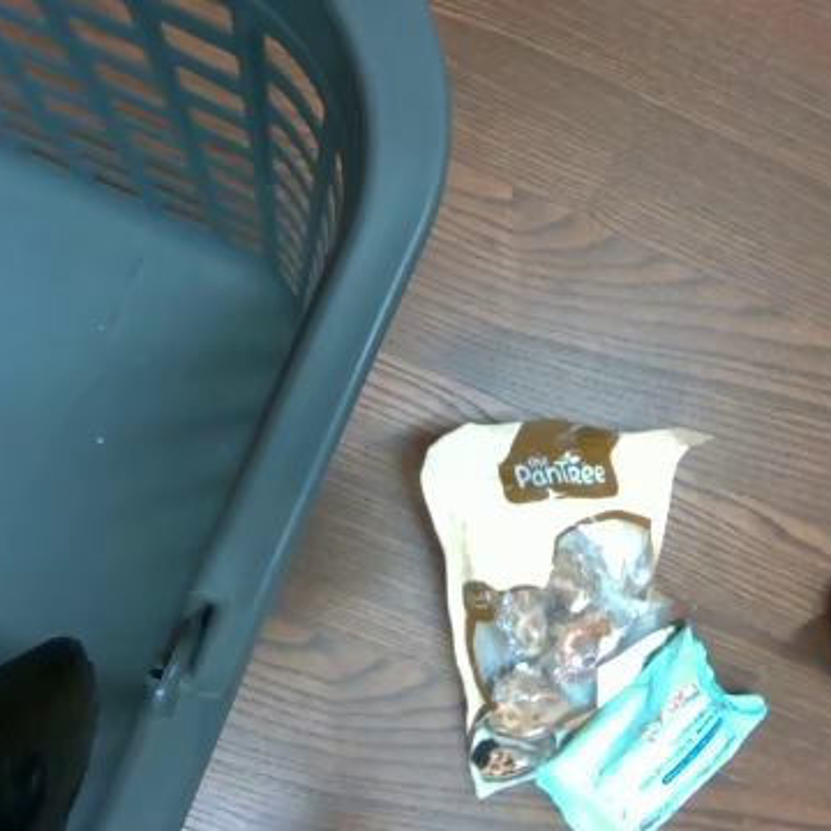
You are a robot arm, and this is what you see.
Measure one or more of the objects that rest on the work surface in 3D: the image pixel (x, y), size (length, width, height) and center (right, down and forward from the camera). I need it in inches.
- beige snack bag: [550, 532], [7.8, 5.9, 2.3], [3.6, 3.9, 16.0] in

